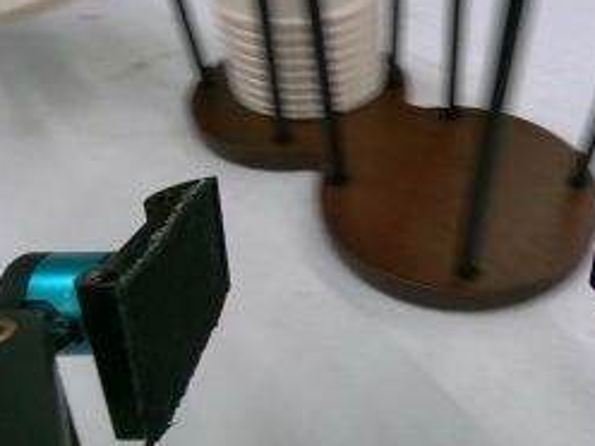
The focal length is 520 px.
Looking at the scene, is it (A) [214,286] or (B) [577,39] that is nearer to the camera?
(A) [214,286]

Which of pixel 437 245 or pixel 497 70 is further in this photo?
pixel 437 245

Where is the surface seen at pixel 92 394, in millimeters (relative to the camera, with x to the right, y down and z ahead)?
(-60, 51, 161)

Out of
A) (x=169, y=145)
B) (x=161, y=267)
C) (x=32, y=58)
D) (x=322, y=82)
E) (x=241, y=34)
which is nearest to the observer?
(x=161, y=267)

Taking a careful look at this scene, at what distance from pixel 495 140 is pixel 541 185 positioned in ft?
0.249

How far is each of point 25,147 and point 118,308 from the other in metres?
0.227

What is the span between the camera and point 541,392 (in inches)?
5.47

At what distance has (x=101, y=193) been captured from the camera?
0.765 ft

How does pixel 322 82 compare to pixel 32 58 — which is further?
pixel 32 58

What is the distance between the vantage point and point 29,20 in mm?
383

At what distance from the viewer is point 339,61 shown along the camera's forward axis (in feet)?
0.721

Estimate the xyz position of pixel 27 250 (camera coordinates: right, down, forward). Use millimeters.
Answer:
(-101, 11, 212)

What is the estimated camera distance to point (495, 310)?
161 mm

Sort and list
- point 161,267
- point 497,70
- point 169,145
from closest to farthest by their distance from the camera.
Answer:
1. point 161,267
2. point 497,70
3. point 169,145

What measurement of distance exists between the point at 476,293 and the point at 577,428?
0.046 m

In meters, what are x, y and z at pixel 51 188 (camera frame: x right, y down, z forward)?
(-0.104, -0.015, 0.239)

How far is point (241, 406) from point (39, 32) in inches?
12.44

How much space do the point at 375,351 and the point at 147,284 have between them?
0.098 m

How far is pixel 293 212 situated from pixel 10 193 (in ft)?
0.409

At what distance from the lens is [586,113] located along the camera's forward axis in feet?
0.775

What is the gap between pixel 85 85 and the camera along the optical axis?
0.306 meters

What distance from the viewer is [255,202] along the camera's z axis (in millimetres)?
216

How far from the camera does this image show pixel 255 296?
0.591ft
